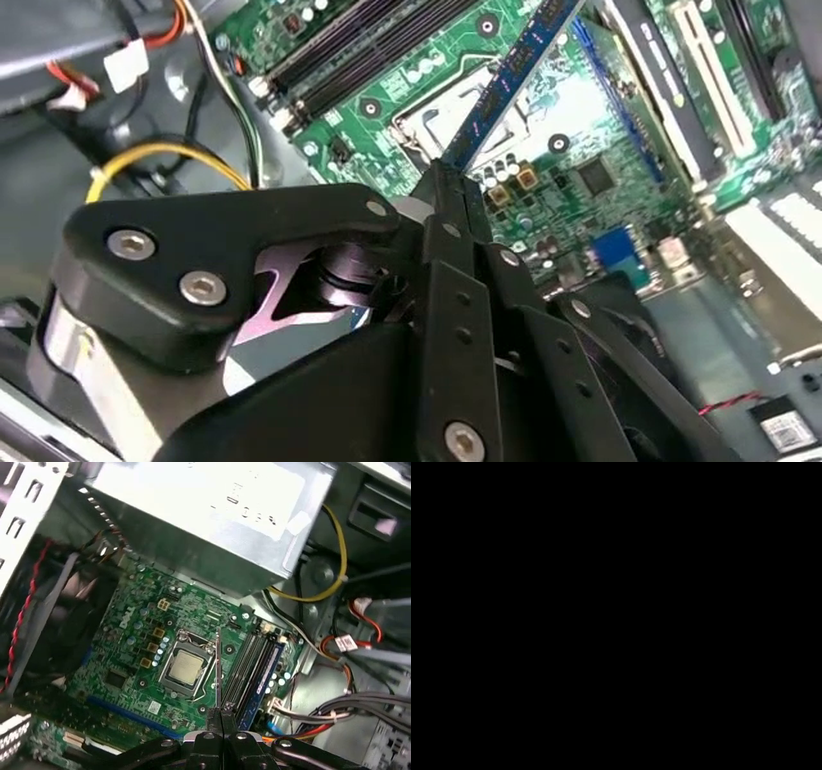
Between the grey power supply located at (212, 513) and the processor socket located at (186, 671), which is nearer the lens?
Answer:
The grey power supply.
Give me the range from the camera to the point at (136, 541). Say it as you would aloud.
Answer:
Twenty-four centimetres.
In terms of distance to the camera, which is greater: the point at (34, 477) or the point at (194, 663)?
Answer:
The point at (194, 663).
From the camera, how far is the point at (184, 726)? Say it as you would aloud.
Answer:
Twenty-nine centimetres.
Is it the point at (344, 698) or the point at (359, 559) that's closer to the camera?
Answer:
The point at (344, 698).
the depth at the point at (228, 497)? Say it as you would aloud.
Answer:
Fifteen centimetres.
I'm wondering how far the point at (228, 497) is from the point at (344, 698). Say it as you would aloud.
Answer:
Twenty-two centimetres.
